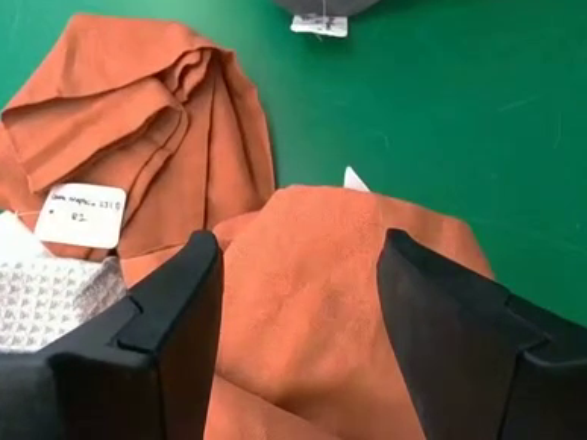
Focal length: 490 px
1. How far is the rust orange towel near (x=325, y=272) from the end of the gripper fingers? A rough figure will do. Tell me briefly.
The distance separating the rust orange towel near (x=325, y=272) from the fingertips is 8 centimetres.
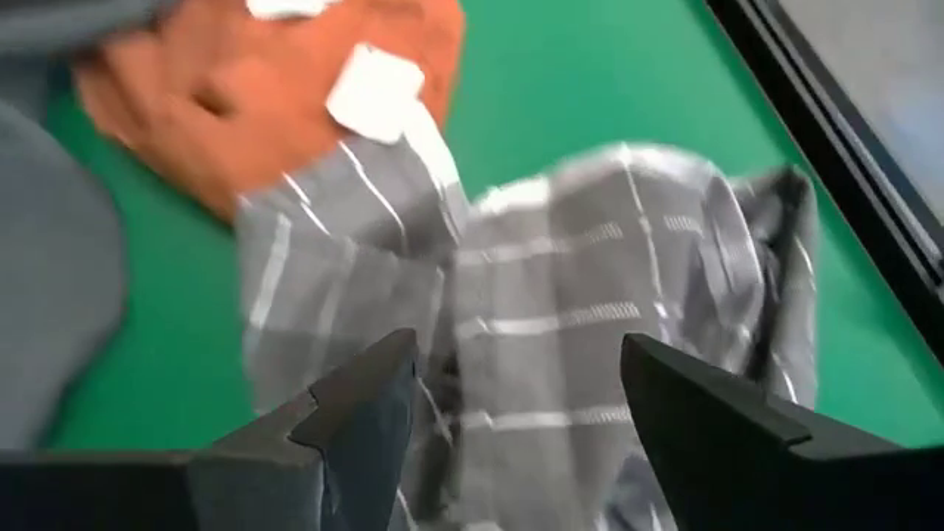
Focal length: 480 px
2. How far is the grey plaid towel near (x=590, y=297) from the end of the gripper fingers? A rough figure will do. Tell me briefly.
The distance separating the grey plaid towel near (x=590, y=297) from the fingertips is 5 centimetres.
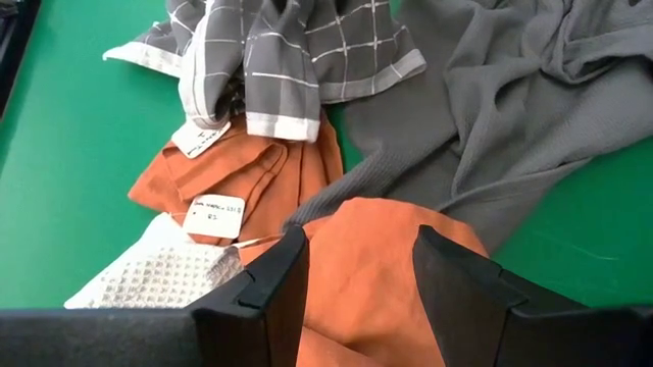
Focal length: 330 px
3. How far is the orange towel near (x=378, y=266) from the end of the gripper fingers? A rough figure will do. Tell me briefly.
The distance separating the orange towel near (x=378, y=266) from the fingertips is 8 centimetres.
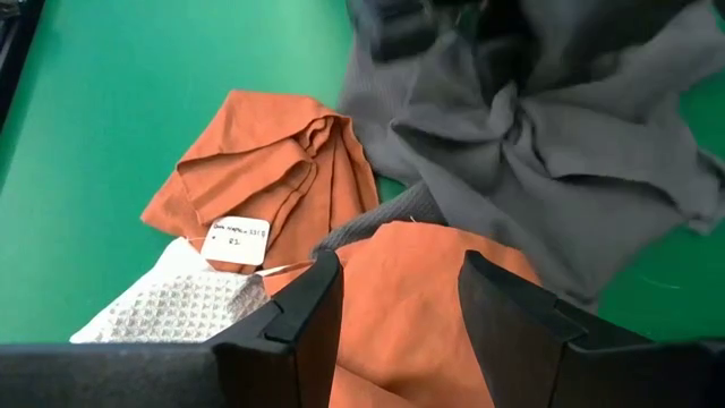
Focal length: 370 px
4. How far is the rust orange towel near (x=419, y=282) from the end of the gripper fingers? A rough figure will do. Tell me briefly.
The distance separating the rust orange towel near (x=419, y=282) from the fingertips is 8 centimetres.
